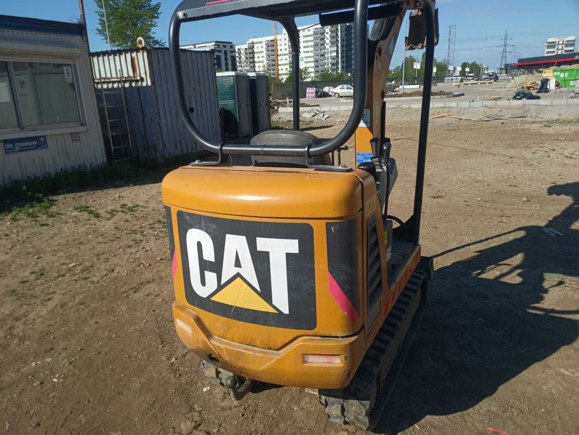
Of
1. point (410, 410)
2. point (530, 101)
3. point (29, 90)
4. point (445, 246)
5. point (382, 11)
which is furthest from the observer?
point (530, 101)

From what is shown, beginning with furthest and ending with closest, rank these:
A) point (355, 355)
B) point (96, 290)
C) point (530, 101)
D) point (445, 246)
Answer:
point (530, 101)
point (445, 246)
point (96, 290)
point (355, 355)

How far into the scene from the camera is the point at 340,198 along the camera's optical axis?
2.21 m

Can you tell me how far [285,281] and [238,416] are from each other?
1370mm

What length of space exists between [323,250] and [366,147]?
2856 mm

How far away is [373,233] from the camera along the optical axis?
269 cm

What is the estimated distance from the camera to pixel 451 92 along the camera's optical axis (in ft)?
140

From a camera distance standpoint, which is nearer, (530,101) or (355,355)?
(355,355)

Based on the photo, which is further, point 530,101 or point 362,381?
point 530,101

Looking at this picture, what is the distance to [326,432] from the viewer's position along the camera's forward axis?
2969mm

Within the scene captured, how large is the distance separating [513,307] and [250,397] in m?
2.89

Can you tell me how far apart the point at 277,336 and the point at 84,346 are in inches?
97.2

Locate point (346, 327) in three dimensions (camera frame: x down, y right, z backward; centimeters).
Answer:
(60, 31, -239)

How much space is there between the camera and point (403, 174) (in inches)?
423

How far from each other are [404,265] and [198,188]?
1836mm

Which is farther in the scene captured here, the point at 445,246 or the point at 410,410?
the point at 445,246

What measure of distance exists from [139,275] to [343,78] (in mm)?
76369

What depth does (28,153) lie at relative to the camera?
916cm

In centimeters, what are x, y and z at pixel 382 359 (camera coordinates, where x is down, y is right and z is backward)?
(94, 61, -288)

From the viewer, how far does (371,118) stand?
4.59 meters

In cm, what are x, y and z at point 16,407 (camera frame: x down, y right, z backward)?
(145, -209, -332)

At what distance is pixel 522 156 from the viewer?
11961 millimetres

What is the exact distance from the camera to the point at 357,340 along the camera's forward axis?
7.97 feet
